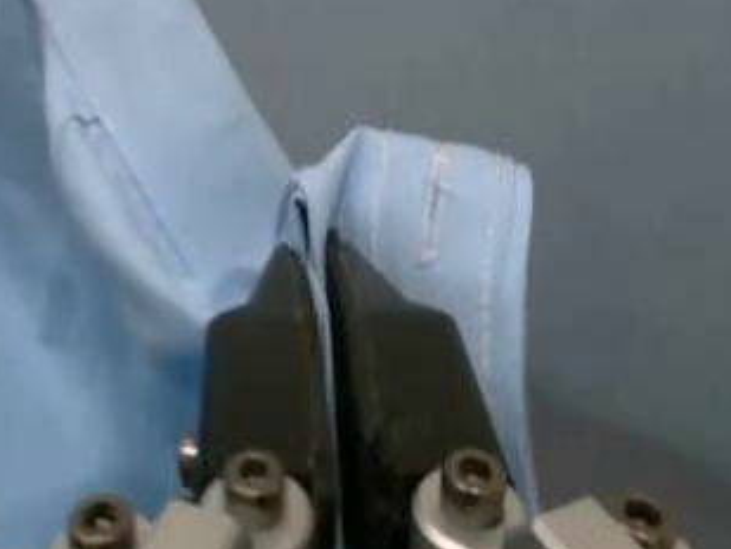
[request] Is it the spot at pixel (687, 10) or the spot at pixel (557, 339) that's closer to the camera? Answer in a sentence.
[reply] Of the spot at pixel (687, 10) and the spot at pixel (557, 339), the camera is closer to the spot at pixel (687, 10).
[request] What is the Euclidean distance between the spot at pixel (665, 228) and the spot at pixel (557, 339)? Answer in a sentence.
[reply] A string stretched from the spot at pixel (665, 228) to the spot at pixel (557, 339) would measure 8.1 cm.
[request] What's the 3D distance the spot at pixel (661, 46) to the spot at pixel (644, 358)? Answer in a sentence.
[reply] The distance from the spot at pixel (661, 46) to the spot at pixel (644, 358) is 14.4 cm.
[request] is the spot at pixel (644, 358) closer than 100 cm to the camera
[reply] yes
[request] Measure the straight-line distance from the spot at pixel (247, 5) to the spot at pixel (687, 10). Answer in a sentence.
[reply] In the real scene, the spot at pixel (247, 5) and the spot at pixel (687, 10) are separated by 25.5 cm, point to point.
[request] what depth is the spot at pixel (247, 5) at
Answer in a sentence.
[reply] The spot at pixel (247, 5) is at a depth of 49.8 cm.
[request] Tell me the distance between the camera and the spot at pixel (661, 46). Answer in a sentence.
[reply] Measured from the camera, the spot at pixel (661, 46) is 45.5 cm away.
